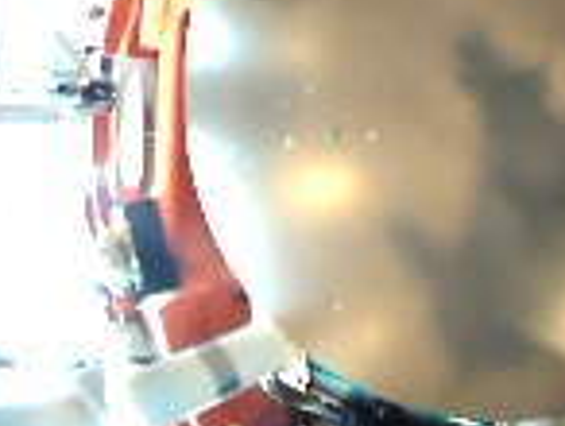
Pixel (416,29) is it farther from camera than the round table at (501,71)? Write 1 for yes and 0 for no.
1
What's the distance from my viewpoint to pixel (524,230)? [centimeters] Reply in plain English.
From the viewpoint of this photo, pixel (524,230) is 16.6cm away.
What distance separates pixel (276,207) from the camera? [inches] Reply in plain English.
The distance between the lens and pixel (276,207) is 14.9in.
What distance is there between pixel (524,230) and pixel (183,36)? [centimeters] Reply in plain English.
distance from pixel (524,230) to pixel (183,36) is roughly 109.5cm
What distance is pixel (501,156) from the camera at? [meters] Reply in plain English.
Measured from the camera, pixel (501,156) is 0.167m away.
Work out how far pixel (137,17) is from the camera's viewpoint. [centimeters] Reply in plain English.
The depth of pixel (137,17) is 222.3cm.
